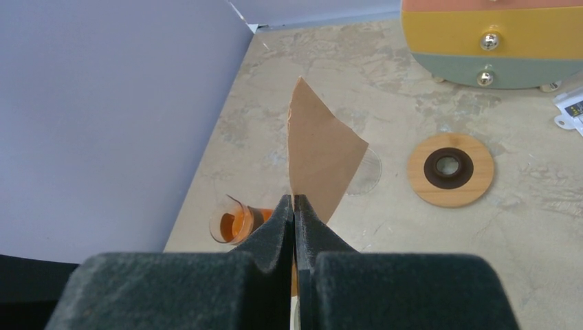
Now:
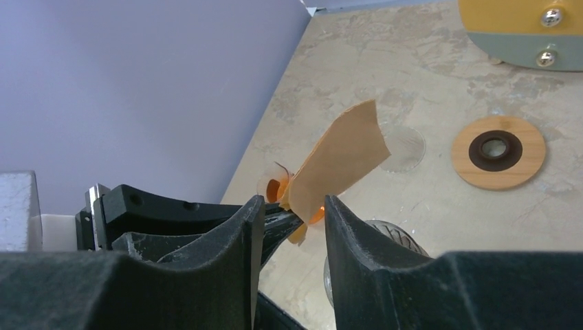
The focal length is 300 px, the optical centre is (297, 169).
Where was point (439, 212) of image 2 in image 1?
[402, 233]
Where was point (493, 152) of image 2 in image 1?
[446, 169]
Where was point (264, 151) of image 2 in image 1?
[214, 178]
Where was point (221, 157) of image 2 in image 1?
[166, 188]
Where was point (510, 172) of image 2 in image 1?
[464, 188]
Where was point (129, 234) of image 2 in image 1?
moved
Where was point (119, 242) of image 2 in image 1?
moved
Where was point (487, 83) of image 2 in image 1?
[433, 100]
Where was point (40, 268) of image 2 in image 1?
on the gripper
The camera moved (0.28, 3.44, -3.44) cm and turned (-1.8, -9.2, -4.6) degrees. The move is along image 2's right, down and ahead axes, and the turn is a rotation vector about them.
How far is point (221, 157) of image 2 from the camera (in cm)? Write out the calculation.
In image 1: (166, 188)
Lens distortion: small
Corrected for the turn = (166, 188) rotated by (1.8, 9.2, 4.6) degrees = (219, 170)
Shift in y = 170 − 157 = 13 px
Pixels from centre = 170 − 169 = 1 px
Depth = (focal length × move down − pixels from centre × move ahead) / shift = (300 × 3.44 − 1 × (-3.44)) / 13 = (1032 − (-3.44)) / 13 = 1035.44 / 13 = 79.6 cm
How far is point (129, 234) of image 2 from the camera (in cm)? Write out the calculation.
In image 1: it moved, so can't triangulate
Estimated depth ≈ 13.7 cm
